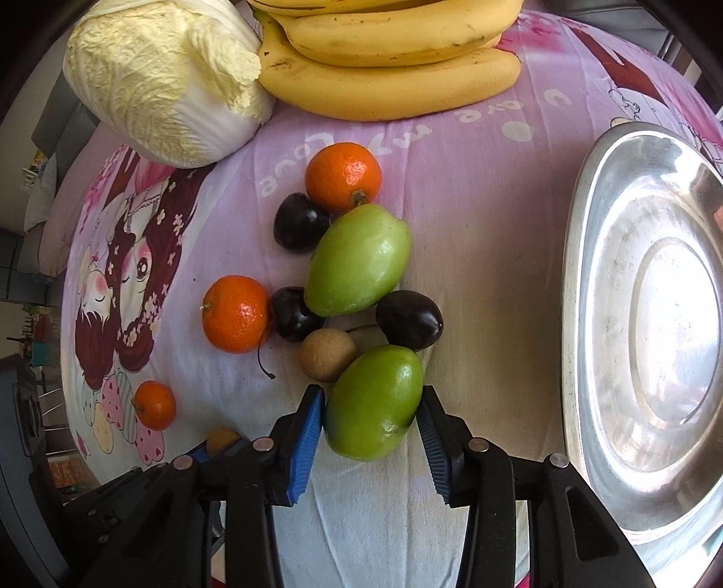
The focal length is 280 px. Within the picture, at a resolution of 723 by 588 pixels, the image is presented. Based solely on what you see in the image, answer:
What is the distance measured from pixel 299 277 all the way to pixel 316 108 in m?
0.103

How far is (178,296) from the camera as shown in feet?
0.550

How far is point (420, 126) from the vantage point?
0.131 metres

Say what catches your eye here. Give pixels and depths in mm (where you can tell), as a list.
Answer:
- steel plate [587,281]: 95 mm
- green fruit [374,402]: 100 mm
- cabbage [166,76]

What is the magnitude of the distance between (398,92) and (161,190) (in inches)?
8.83

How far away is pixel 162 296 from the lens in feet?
0.572

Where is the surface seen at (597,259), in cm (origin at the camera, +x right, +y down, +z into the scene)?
(11.2, -2.9, 9.8)

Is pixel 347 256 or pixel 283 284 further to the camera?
pixel 283 284

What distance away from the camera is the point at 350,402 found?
0.103m

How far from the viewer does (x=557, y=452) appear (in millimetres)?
98

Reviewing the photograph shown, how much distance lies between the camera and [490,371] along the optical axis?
0.113 metres

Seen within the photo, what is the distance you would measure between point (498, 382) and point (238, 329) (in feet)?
0.396

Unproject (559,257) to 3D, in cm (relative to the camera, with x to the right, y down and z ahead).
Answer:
(9.1, -2.9, 10.6)

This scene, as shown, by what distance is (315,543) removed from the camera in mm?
126

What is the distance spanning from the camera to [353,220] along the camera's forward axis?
0.359 feet

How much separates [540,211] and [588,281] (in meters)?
0.041
